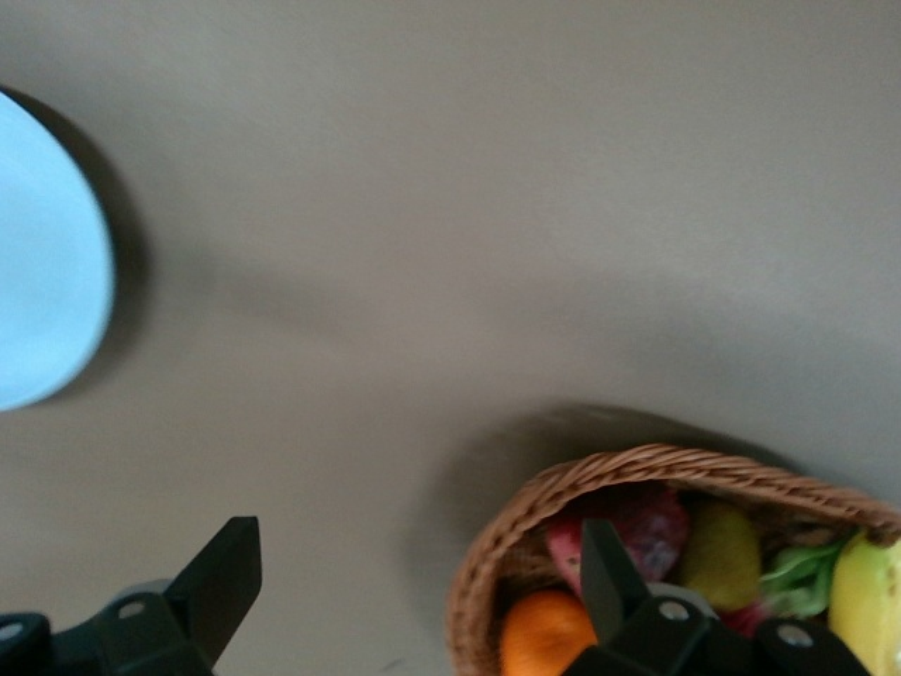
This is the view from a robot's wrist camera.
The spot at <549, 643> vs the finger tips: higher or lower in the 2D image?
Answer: lower
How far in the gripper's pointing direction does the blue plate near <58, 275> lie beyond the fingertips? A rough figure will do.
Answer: approx. 17 cm
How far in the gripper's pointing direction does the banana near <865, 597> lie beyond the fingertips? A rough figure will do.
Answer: approx. 16 cm
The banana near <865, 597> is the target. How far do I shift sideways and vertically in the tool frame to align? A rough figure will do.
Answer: 26 cm right, 11 cm down
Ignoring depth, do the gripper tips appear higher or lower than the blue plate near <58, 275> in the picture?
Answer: lower
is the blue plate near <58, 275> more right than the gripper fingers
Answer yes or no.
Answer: no
